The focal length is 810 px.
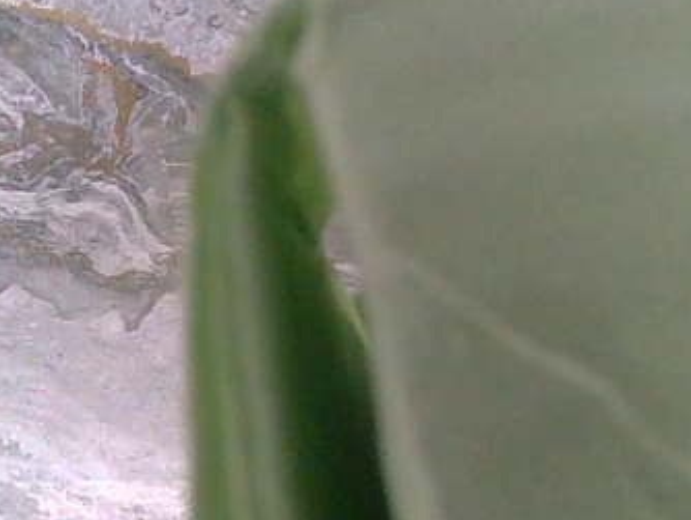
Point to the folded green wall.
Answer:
[580, 407]

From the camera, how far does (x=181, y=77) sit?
0.199 metres

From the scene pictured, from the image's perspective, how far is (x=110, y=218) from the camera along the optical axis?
20.3cm

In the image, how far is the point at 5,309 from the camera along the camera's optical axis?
0.662 ft

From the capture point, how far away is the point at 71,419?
8.32 inches

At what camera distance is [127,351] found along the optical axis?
0.210 m

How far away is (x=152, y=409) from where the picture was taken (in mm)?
215

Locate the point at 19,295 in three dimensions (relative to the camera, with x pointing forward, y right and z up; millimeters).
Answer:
(202, -77, -9)

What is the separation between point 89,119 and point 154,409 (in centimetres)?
7.4

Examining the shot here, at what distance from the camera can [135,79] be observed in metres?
0.197

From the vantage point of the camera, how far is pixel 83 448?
0.701ft

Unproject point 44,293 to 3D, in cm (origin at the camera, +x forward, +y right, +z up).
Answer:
(20.3, -7.2, -0.8)
